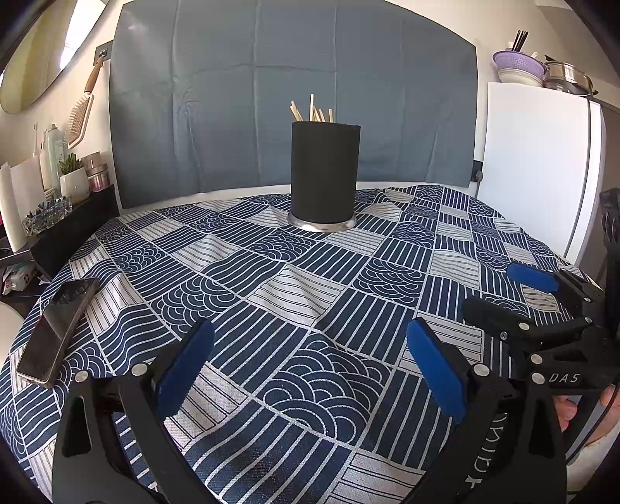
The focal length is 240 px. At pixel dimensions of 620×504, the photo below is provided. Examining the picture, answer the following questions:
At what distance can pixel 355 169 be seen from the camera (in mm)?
354

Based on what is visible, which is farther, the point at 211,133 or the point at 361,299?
the point at 211,133

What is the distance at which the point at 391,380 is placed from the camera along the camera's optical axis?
0.148 m

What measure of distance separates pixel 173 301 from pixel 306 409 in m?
0.167

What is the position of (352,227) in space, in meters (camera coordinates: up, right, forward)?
(0.041, 0.071, 0.385)

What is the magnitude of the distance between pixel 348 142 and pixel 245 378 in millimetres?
315

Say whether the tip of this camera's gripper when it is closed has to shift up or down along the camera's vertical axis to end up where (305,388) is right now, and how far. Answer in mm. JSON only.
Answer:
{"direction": "down", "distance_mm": 57}

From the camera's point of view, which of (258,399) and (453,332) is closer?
(258,399)

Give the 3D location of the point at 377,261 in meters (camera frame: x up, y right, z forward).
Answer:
(-0.011, 0.085, 0.290)

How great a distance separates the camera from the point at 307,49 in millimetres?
429

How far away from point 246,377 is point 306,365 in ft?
0.145

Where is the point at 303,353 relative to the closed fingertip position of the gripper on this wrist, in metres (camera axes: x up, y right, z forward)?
(-0.042, -0.004, 0.040)

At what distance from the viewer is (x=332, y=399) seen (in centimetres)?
13.5

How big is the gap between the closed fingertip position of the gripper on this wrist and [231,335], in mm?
89

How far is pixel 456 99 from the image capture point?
585mm

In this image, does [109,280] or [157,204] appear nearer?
[109,280]

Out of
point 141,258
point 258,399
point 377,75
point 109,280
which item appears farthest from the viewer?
point 377,75

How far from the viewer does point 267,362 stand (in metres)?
0.162

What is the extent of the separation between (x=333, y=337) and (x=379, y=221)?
0.902ft

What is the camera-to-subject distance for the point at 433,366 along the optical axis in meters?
0.079

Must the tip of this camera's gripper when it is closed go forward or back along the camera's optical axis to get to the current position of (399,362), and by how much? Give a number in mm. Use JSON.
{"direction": "forward", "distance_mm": 31}

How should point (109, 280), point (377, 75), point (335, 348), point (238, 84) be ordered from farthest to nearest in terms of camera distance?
point (377, 75), point (238, 84), point (109, 280), point (335, 348)

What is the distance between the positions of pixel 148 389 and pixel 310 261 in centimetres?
24.1

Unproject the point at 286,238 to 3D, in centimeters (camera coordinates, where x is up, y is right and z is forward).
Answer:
(2.1, -3.3, 34.0)

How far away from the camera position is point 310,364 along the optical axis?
0.161 m

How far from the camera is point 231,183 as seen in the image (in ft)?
1.826

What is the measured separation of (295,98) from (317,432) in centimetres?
61.2
